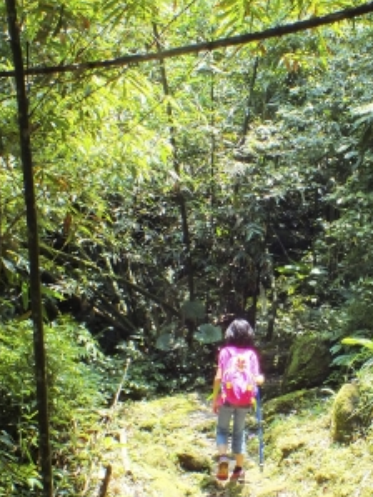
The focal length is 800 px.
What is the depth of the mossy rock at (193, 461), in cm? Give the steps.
Edges: (176, 458), (211, 467)
Physical span: about 28.0 cm
Apparent span = sqrt((211 - 176)^2 + (467 - 458)^2) = 36 px
Distance = focal length * physical span / apparent span = 800 * 28.0 / 36 = 622.2 cm
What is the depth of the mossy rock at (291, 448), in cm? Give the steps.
Edges: (274, 457), (304, 440)
Physical span: about 28.1 cm
Apparent span = sqrt((304 - 274)^2 + (457 - 440)^2) = 34 px
Distance = focal length * physical span / apparent span = 800 * 28.1 / 34 = 661.2 cm
